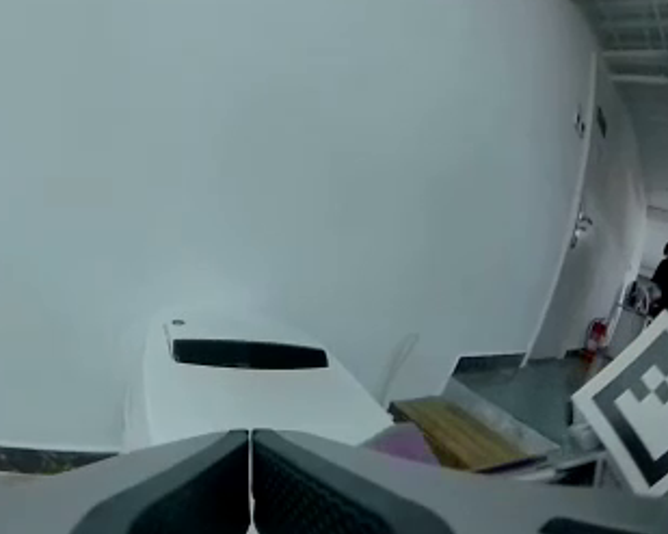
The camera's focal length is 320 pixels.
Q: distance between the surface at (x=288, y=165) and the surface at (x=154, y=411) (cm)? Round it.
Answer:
About 56 centimeters, straight-line.
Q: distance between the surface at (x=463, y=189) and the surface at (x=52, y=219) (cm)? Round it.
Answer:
About 115 centimeters, straight-line.
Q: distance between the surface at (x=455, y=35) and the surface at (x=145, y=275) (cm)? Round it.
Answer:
About 111 centimeters, straight-line.
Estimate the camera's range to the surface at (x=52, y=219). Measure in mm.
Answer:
Its depth is about 442 millimeters.
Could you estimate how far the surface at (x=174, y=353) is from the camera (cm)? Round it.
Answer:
It's about 43 centimeters away.
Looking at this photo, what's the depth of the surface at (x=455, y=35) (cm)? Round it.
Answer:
The camera is 91 centimeters from the surface at (x=455, y=35).
